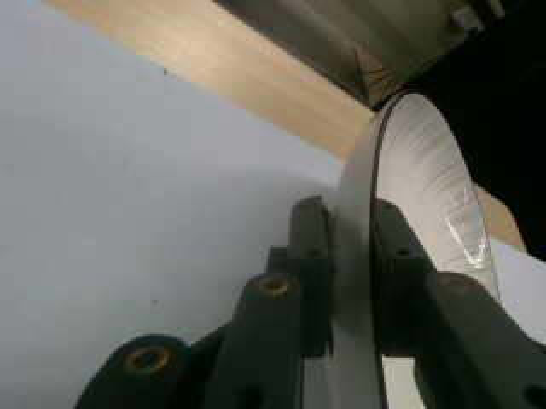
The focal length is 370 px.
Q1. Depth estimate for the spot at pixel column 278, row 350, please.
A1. Measured from the camera, the spot at pixel column 278, row 350 is 5.4 centimeters away.

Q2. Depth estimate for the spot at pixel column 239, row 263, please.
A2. Measured from the camera, the spot at pixel column 239, row 263 is 14.3 centimeters away.

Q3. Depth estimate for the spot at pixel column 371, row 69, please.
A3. Measured from the camera, the spot at pixel column 371, row 69 is 199.5 centimeters away.

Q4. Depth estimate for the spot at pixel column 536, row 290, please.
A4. Measured from the camera, the spot at pixel column 536, row 290 is 41.5 centimeters away.

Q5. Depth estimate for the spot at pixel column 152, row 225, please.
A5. Measured from the camera, the spot at pixel column 152, row 225 is 12.7 centimeters away.

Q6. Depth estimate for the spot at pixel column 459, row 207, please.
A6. Measured from the camera, the spot at pixel column 459, row 207 is 20.1 centimeters away.

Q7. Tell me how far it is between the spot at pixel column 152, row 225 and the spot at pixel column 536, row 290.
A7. The Euclidean distance from the spot at pixel column 152, row 225 to the spot at pixel column 536, row 290 measures 47.0 centimeters.

